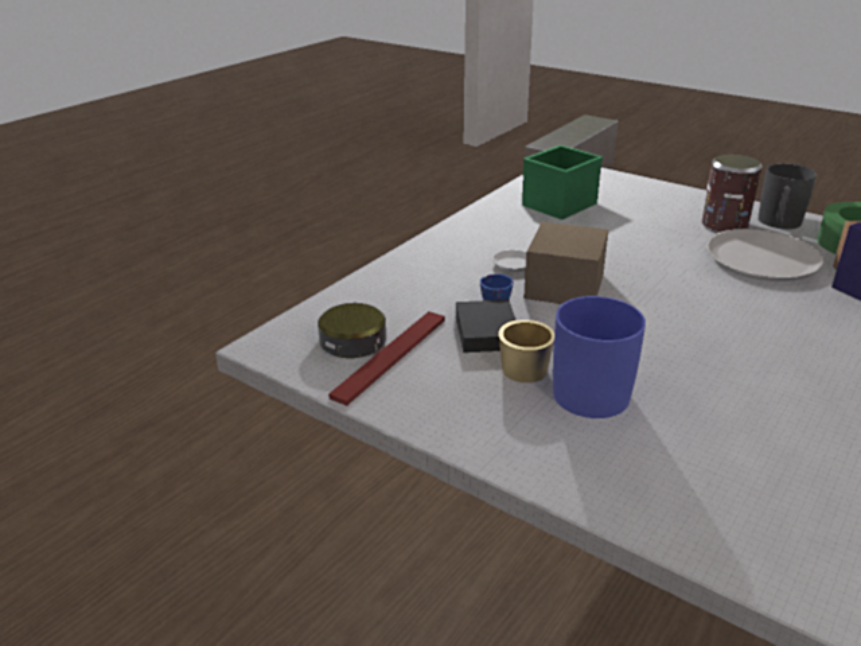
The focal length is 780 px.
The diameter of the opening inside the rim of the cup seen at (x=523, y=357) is 57 millimetres.
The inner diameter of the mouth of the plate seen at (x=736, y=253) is 157 millimetres.
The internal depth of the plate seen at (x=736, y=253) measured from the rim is 10 millimetres.
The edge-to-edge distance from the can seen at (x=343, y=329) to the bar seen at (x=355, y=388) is 6 millimetres.
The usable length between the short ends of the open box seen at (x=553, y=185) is 90 millimetres.
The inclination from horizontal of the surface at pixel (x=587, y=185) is 90 deg.
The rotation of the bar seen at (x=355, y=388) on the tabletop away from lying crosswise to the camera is 58 deg.
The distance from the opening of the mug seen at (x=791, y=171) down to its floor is 79 millimetres.
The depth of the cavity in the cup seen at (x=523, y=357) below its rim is 41 millimetres.
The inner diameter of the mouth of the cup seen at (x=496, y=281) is 41 millimetres.
